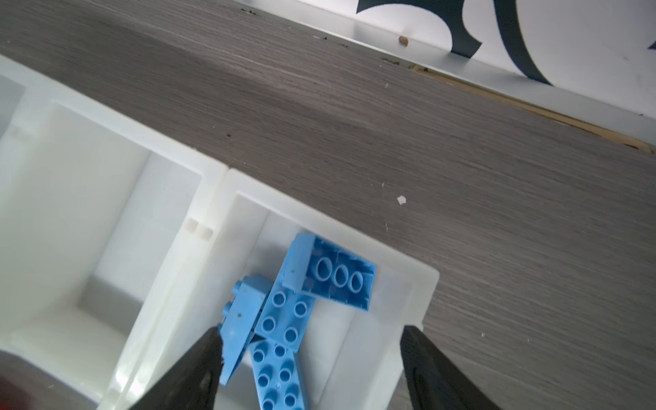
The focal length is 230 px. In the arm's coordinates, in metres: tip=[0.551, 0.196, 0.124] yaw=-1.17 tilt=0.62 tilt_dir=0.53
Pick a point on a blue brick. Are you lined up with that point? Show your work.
Blue brick: pixel (276, 369)
Going straight down, the gripper lands at: (322, 290)
Error right in the picture ≈ -0.031 m
Error up in the picture ≈ -0.048 m
Picture right, in the arm's axes = (cos(yaw), sin(yaw)) = (cos(-1.17), sin(-1.17)) = (0.390, -0.921)
Picture up, in the arm's axes = (-sin(yaw), cos(yaw)) = (0.921, 0.390)
Move = error right × picture right + error up × picture up = -0.031 × (0.390, -0.921) + (-0.048) × (0.921, 0.390) = (-0.056, 0.010) m
Goal = tip + move = (0.551, 0.196) + (-0.056, 0.010) = (0.495, 0.206) m
Distance to move = √((-0.056)² + 0.010²) = 0.057 m
Lined up (within 0.02 m)? 0.057 ≥ 0.02, so no
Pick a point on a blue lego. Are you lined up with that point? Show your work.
Blue lego: pixel (251, 289)
Going straight down, the gripper lands at: (322, 290)
Error right in the picture ≈ -0.047 m
Error up in the picture ≈ 0.007 m
Picture right, in the arm's axes = (cos(yaw), sin(yaw)) = (cos(-1.17), sin(-1.17)) = (0.390, -0.921)
Picture up, in the arm's axes = (-sin(yaw), cos(yaw)) = (0.921, 0.390)
Move = error right × picture right + error up × picture up = -0.047 × (0.390, -0.921) + 0.007 × (0.921, 0.390) = (-0.012, 0.046) m
Goal = tip + move = (0.551, 0.196) + (-0.012, 0.046) = (0.539, 0.242) m
Distance to move = √((-0.012)² + 0.046²) = 0.048 m
Lined up (within 0.02 m)? 0.048 ≥ 0.02, so no
